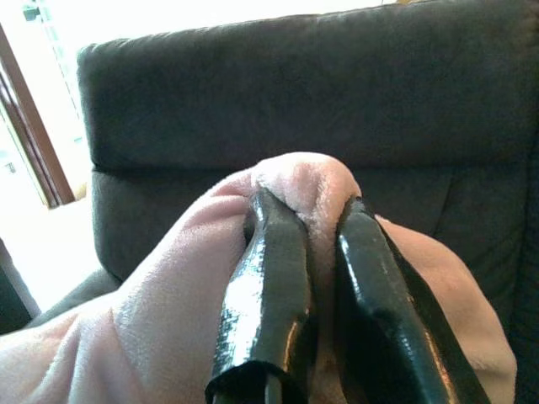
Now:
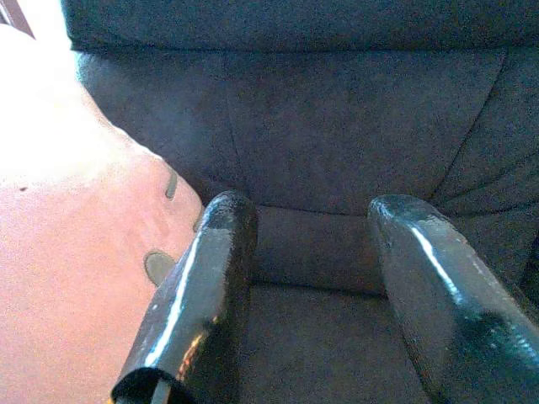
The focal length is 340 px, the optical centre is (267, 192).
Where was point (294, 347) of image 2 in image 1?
out of view
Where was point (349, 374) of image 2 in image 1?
out of view
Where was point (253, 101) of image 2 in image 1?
hidden
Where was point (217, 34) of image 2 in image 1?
[218, 160]
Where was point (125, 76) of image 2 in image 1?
[140, 194]
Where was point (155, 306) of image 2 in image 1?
on the gripper
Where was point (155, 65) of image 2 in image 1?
[166, 185]
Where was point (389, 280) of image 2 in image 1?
on the gripper
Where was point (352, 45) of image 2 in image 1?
hidden
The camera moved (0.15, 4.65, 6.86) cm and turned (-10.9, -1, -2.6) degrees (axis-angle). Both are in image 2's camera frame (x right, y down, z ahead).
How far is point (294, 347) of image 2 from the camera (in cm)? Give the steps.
Same point in image 1: out of view, so can't triangulate
Depth ≈ 38.9 cm
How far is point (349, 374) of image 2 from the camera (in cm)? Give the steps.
Same point in image 1: out of view, so can't triangulate
Depth ≈ 35.9 cm
